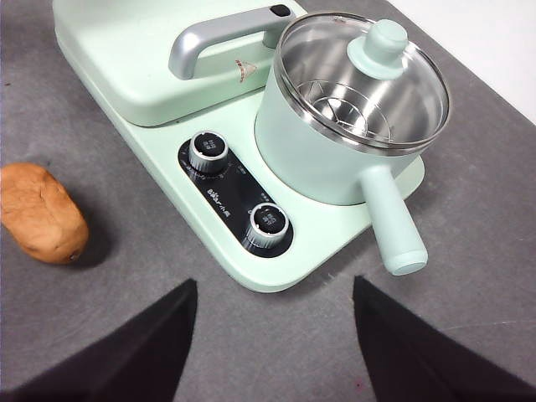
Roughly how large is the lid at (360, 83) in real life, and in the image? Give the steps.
True size ≈ 15.6 cm
Edge pixels: (275, 69), (448, 98)
Size in the image = √((448 − 275)² + (98 − 69)²) = 175 px
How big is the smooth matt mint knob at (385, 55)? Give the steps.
True size ≈ 4.2 cm
Edge pixels: (368, 33), (400, 74)
Size in the image = √((400 − 368)² + (74 − 33)²) = 52 px
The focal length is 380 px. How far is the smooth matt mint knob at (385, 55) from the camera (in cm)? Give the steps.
Depth = focal length × true size ÷ size in the image = 380 × 4.2 ÷ 52 = 30.7 cm
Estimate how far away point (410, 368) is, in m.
0.081
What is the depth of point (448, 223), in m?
0.457
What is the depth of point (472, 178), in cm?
51.0
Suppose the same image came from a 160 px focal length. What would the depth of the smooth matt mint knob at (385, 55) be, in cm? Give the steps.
Depth = focal length × true size ÷ size in the image = 160 × 4.2 ÷ 52 = 12.9 cm
